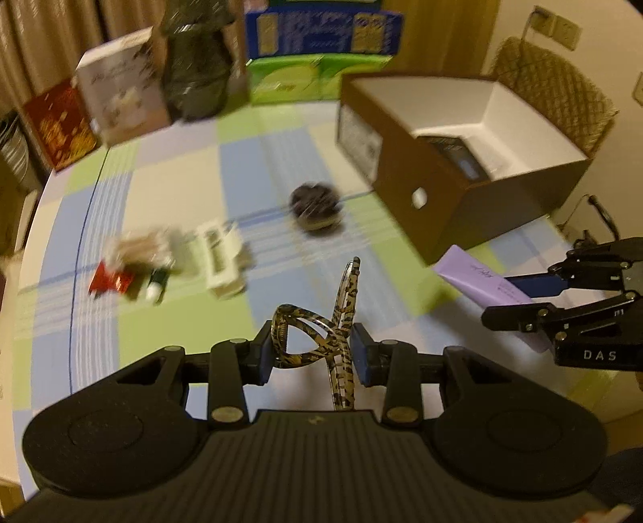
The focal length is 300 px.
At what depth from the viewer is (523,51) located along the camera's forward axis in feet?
1.824

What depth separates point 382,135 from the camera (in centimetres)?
30.7

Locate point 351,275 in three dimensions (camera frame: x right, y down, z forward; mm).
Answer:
(21, 12, 173)

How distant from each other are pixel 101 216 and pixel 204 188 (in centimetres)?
16.1

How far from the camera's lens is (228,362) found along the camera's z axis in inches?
3.36

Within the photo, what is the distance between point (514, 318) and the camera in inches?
6.29

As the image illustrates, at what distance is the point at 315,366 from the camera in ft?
0.816

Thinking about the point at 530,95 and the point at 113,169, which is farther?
the point at 530,95

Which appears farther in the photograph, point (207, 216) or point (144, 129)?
point (144, 129)

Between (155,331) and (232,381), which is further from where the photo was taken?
(155,331)

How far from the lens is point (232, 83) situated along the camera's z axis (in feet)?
1.815

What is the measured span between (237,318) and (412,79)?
40.5cm

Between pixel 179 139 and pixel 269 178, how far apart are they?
19.9 cm

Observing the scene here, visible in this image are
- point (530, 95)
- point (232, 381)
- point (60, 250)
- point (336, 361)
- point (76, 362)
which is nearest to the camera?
point (232, 381)

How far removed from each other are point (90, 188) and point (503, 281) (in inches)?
21.60

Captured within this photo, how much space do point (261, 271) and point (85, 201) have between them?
32.1cm

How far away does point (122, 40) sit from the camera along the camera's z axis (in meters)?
0.326

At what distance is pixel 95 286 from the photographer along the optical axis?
268 mm

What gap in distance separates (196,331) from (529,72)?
3.264 ft

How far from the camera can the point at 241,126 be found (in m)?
0.460

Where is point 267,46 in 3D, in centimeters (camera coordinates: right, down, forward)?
(-8.0, -34.9, 40.9)

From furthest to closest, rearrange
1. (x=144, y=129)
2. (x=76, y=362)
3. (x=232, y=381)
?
(x=144, y=129)
(x=76, y=362)
(x=232, y=381)

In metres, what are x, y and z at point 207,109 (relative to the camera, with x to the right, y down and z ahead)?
(-0.189, -0.257, 0.459)
